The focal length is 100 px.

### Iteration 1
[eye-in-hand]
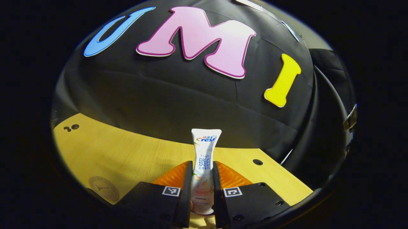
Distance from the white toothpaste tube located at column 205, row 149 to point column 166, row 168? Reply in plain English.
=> The direct distance between point column 166, row 168 and the white toothpaste tube located at column 205, row 149 works out to 212 millimetres.
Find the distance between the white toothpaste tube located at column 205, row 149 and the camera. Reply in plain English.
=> As far as I can tell, the white toothpaste tube located at column 205, row 149 is 132 millimetres from the camera.
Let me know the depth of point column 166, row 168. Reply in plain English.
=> The estimated depth of point column 166, row 168 from the camera is 258 millimetres.

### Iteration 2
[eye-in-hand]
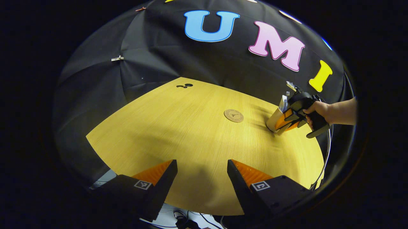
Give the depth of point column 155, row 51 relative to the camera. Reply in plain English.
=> Point column 155, row 51 lies at roughly 529 millimetres from the camera.
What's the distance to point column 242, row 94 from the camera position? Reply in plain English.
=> From where the picture was taken, point column 242, row 94 is about 691 millimetres away.
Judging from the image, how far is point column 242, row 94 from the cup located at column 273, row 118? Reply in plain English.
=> The direct distance between point column 242, row 94 and the cup located at column 273, row 118 works out to 367 millimetres.
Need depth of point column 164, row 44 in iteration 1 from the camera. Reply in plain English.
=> Seen from the camera, point column 164, row 44 in iteration 1 lies at a depth of 222 millimetres.
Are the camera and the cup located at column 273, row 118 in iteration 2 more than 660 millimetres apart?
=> No.
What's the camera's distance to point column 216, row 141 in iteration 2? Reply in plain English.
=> Point column 216, row 141 in iteration 2 has a depth from the camera of 305 millimetres.
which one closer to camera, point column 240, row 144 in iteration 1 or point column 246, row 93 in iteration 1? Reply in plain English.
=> Of point column 240, row 144 in iteration 1 and point column 246, row 93 in iteration 1, the shallower in depth is point column 246, row 93 in iteration 1.
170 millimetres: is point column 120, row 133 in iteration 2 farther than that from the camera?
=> Yes.
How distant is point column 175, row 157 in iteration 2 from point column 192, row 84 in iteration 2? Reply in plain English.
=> A straight line from point column 192, row 84 in iteration 2 to point column 175, row 157 in iteration 2 would be 565 millimetres long.
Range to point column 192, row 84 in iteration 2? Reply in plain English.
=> Point column 192, row 84 in iteration 2 is at a depth of 660 millimetres.
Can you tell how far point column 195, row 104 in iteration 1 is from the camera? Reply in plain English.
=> The estimated depth of point column 195, row 104 in iteration 1 from the camera is 345 millimetres.
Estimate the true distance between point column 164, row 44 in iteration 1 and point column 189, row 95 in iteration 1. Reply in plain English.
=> Measured in 3D, the distance from point column 164, row 44 in iteration 1 to point column 189, row 95 in iteration 1 is 218 millimetres.
